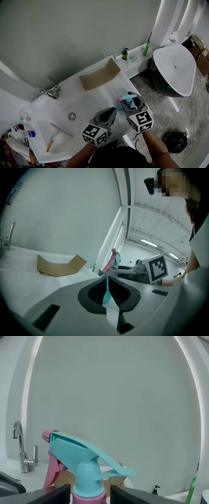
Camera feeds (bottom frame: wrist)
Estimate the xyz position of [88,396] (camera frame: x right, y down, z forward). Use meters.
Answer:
(-0.114, -0.171, 0.647)

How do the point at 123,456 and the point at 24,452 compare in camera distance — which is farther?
the point at 123,456

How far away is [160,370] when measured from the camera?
70.5 centimetres

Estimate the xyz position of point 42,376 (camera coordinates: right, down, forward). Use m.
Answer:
(-0.531, -0.416, 0.680)

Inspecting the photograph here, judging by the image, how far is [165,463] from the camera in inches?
22.94

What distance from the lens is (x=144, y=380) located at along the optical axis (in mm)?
680

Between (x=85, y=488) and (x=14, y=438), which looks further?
(x=14, y=438)

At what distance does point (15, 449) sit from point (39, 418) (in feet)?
1.044

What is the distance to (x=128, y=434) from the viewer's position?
2.004 ft

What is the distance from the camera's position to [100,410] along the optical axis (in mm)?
632

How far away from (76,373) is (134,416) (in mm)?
545

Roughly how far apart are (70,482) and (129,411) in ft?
1.813

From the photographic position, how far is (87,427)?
2.003ft

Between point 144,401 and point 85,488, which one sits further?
point 144,401

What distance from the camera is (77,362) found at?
698mm

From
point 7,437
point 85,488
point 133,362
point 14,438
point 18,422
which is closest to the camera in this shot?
point 85,488

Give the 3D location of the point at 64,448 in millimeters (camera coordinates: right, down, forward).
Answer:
(-43, 29, 86)

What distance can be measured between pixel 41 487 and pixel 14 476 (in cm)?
19.6

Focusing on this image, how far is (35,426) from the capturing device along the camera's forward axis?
60.4 centimetres

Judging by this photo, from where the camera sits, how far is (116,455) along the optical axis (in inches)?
23.07

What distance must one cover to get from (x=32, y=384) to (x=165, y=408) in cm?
112.3

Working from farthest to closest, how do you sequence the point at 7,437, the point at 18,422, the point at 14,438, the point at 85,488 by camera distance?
the point at 7,437 > the point at 18,422 > the point at 14,438 > the point at 85,488

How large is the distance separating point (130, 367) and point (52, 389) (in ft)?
2.084
